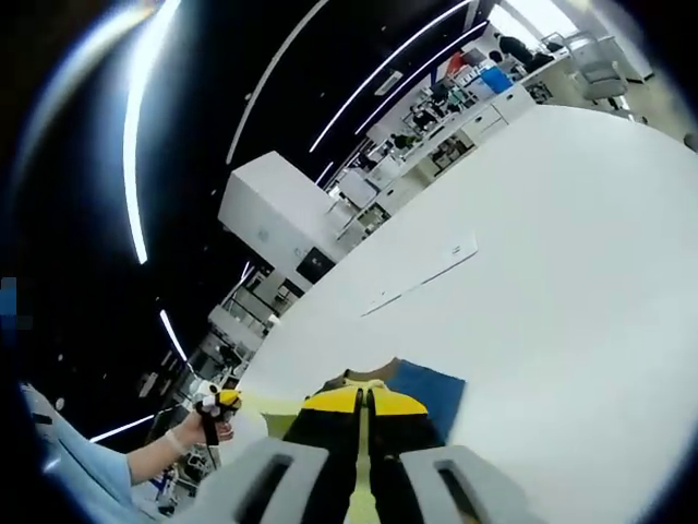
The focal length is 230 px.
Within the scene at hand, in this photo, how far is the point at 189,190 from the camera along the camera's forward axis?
2294 millimetres

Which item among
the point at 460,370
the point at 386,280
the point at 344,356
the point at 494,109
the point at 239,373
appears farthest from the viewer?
the point at 239,373

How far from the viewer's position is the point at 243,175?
2.526 meters

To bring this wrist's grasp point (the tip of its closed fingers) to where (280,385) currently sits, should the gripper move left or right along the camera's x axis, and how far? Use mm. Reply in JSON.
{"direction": "left", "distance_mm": 258}

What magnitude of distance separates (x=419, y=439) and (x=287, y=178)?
10.933 ft

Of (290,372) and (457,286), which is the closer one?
(457,286)

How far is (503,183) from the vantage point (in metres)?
0.383

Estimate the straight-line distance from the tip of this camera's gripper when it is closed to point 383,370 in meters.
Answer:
0.196

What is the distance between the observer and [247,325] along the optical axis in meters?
5.456

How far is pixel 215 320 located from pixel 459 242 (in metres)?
6.277

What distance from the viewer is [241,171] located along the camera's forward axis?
2528mm

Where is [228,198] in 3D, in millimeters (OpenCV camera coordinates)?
(-1892, -1155, 2775)

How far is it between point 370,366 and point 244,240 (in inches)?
136.43

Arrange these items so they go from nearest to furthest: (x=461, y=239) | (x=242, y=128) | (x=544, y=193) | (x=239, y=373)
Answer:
(x=544, y=193)
(x=461, y=239)
(x=242, y=128)
(x=239, y=373)

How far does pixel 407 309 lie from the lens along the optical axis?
0.390 metres

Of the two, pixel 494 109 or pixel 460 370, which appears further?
pixel 494 109

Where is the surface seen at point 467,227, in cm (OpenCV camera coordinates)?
(20.6, -9.8, 40.3)

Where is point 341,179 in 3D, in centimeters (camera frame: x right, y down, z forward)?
(-18.8, -101.1, 219.8)

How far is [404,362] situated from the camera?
0.285m

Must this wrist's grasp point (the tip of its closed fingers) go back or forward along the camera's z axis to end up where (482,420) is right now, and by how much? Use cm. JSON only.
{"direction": "forward", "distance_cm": 2.3}

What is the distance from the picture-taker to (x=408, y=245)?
599mm

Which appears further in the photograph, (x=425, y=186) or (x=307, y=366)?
(x=425, y=186)

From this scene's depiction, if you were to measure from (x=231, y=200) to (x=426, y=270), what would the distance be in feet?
10.633

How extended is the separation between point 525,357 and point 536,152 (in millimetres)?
450

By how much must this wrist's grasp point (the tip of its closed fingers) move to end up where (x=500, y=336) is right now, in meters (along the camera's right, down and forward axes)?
(0.131, 0.004, 0.072)

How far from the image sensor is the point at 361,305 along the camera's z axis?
1.887 feet

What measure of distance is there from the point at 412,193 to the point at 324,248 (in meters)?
1.210
